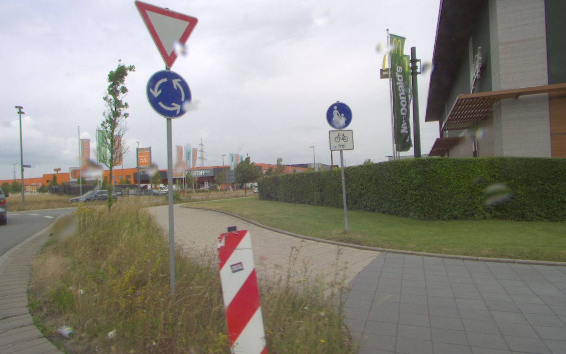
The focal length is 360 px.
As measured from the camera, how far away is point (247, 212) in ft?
46.9

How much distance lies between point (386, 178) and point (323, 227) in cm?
337

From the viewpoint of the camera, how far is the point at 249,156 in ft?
151

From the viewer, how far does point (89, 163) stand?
47.2 meters

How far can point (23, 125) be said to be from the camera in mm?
25903

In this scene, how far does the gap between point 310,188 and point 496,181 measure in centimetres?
899

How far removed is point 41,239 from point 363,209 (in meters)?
9.85

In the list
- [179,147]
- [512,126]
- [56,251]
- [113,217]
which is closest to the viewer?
[56,251]

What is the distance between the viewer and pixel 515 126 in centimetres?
1408

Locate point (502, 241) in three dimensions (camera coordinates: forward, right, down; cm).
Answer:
(683, 413, 116)

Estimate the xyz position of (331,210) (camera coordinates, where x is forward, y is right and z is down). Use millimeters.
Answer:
(13866, 1882, 1257)

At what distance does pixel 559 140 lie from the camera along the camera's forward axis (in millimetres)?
13582

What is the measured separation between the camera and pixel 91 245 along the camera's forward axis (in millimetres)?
7526

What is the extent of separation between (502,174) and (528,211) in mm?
1058

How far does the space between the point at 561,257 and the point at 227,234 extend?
22.0 ft

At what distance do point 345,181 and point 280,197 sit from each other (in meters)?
7.55

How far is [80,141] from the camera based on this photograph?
46.8 meters

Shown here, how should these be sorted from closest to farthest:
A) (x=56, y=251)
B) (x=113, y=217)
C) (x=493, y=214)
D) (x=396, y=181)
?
(x=56, y=251) → (x=493, y=214) → (x=396, y=181) → (x=113, y=217)

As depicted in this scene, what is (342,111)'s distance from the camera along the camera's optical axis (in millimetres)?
8115

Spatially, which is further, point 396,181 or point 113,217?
point 113,217

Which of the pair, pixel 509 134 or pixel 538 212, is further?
pixel 509 134

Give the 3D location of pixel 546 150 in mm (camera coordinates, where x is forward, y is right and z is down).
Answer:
(13723, 9934, -949)

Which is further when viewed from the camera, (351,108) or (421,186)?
(421,186)
